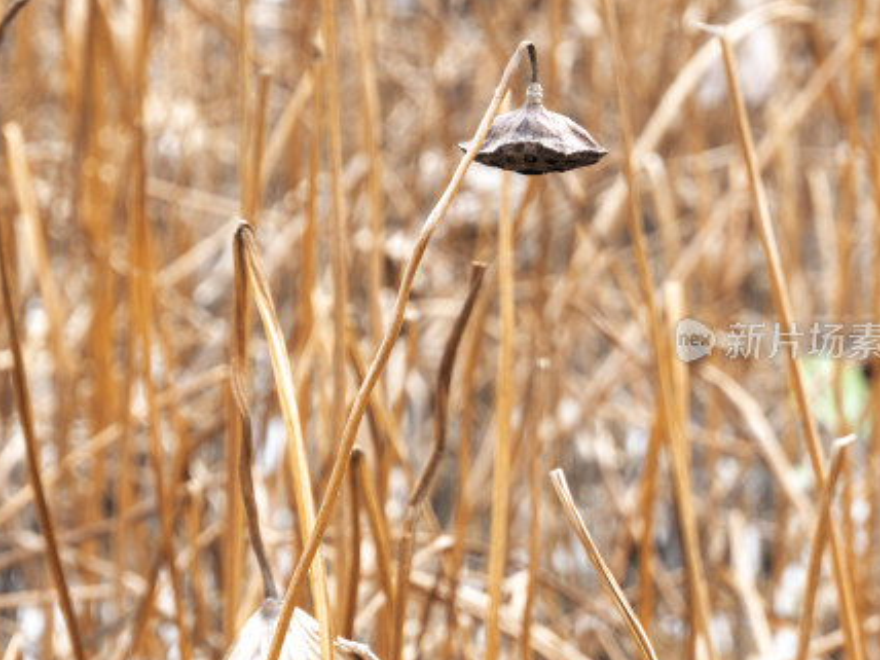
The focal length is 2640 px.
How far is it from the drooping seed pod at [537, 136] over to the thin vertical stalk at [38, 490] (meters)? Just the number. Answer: 0.45
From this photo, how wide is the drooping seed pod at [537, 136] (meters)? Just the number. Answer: 0.08
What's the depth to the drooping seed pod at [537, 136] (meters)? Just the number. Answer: 1.55
